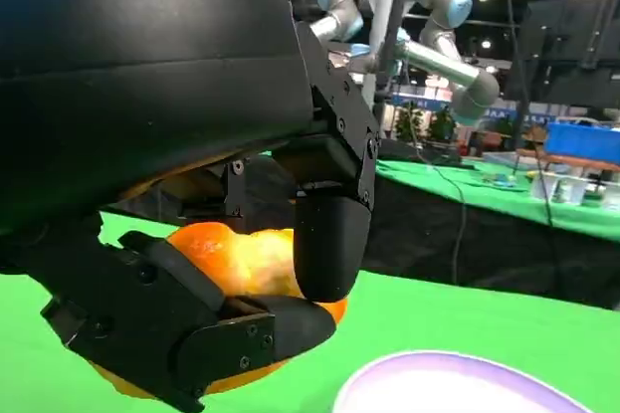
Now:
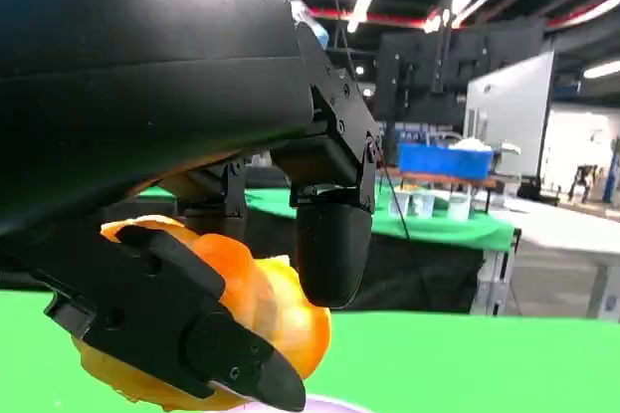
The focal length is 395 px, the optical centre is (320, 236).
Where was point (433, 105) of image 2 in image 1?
[579, 84]
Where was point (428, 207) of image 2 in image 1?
[578, 194]
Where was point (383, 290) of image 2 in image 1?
[513, 276]
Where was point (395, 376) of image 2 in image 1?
[557, 360]
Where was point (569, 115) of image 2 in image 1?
out of view
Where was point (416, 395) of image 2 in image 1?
[585, 383]
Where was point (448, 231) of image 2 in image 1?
[599, 222]
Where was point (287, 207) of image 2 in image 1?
[421, 180]
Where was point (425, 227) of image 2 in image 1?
[572, 215]
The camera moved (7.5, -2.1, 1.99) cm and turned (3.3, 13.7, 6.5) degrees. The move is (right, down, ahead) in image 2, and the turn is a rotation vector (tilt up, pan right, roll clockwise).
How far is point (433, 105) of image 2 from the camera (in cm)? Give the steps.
Same point in image 1: (579, 84)
Lens distortion: small
Without the rotation = (579, 84) rotated by (-3.3, -13.7, -6.5) degrees = (442, 105)
Disparity in x = 442 - 433 = 9 px, too small to triangulate
Estimated depth ≈ 218.3 cm
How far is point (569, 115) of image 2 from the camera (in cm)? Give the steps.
Same point in image 1: out of view, so can't triangulate
Estimated depth ≈ 459.4 cm
